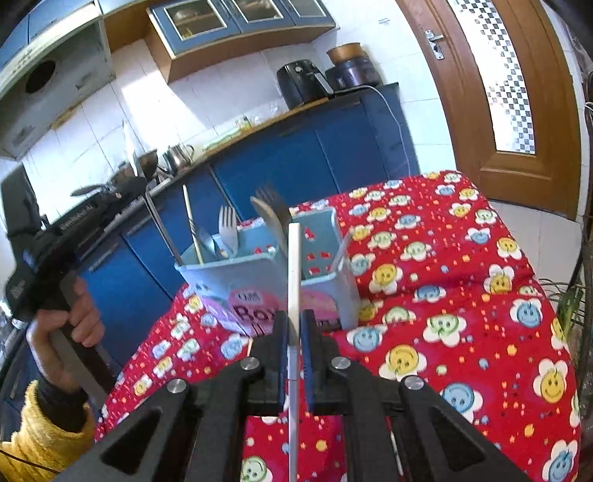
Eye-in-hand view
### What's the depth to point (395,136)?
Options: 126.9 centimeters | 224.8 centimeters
126.9 centimeters

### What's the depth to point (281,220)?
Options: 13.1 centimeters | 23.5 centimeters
23.5 centimeters

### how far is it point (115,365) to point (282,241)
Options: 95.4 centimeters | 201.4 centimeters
95.4 centimeters

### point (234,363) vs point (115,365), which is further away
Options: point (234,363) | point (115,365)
point (115,365)

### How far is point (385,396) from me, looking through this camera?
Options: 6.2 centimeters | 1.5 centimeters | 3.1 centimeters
6.2 centimeters

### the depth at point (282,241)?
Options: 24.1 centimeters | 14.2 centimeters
24.1 centimeters

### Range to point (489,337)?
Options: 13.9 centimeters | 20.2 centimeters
13.9 centimeters

